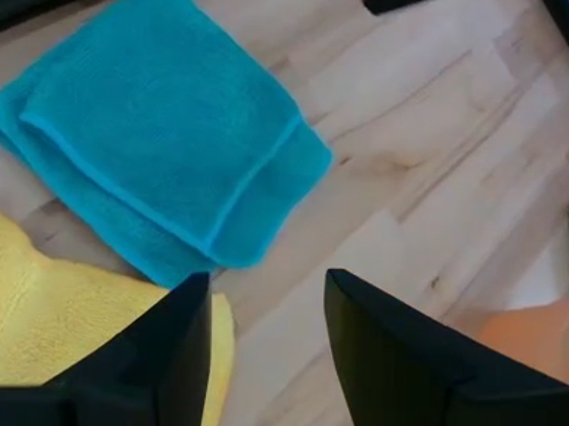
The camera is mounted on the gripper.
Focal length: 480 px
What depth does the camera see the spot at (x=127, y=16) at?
From the lens, the spot at (x=127, y=16) is about 26.4 cm away.
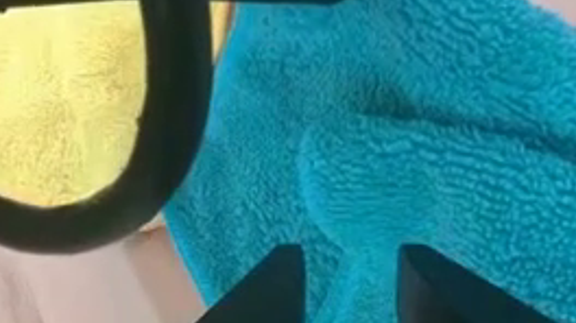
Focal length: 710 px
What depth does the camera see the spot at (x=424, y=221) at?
From the lens, the spot at (x=424, y=221) is about 17.2 cm away.
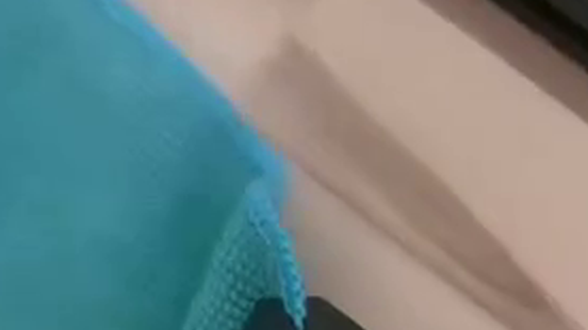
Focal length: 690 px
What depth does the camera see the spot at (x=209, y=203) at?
From the lens, the spot at (x=209, y=203) is about 13.5 cm away.
